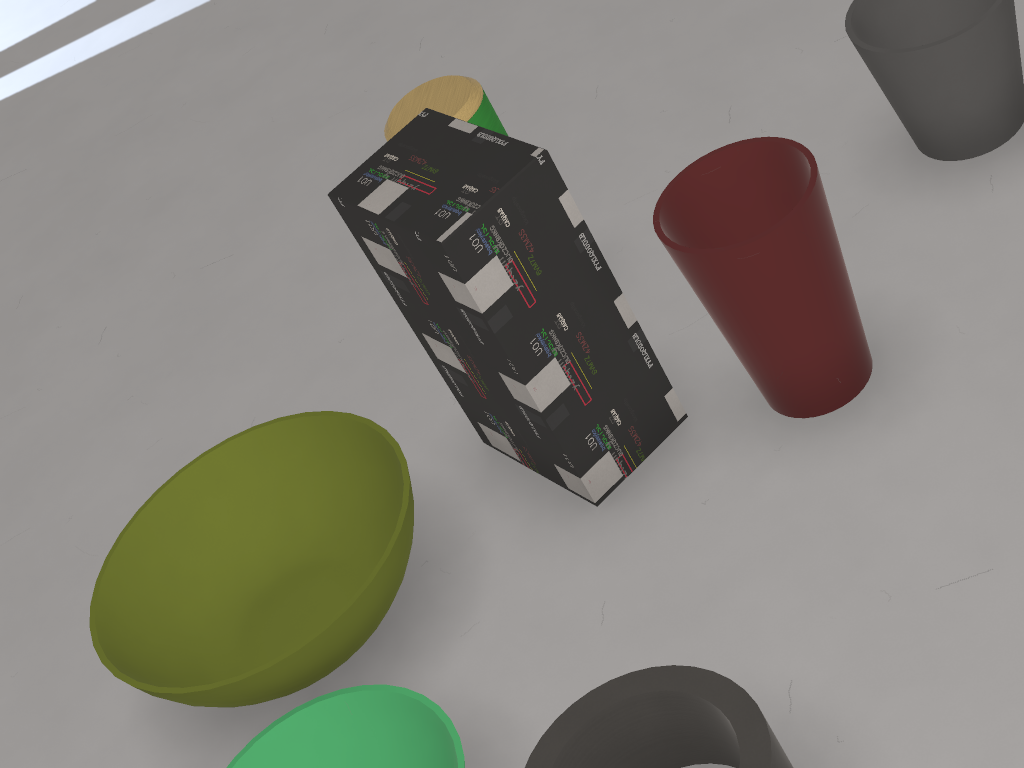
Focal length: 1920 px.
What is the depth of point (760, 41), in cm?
109.8
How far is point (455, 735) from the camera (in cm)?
76.9
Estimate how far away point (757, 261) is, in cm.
79.0
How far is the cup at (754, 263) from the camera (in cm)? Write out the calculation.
True size ≈ 12.6 cm
Opposite edges: (721, 147), (798, 417)
Apparent size = √((798 − 721)² + (417 − 147)²) = 281 px
Depth = focal length × true size / apparent size = 1920 × 12.6 / 281 = 86.1 cm
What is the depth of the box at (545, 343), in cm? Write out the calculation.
True size ≈ 18.9 cm
Opposite edges: (407, 124), (628, 475)
Apparent size = √((628 − 407)² + (475 − 124)²) = 415 px
Depth = focal length × true size / apparent size = 1920 × 18.9 / 415 = 87.4 cm
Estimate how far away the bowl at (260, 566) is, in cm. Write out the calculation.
True size ≈ 16.0 cm
Opposite edges: (128, 683), (399, 445)
Apparent size = √((399 − 128)² + (683 − 445)²) = 361 px
Depth = focal length × true size / apparent size = 1920 × 16.0 / 361 = 85.1 cm
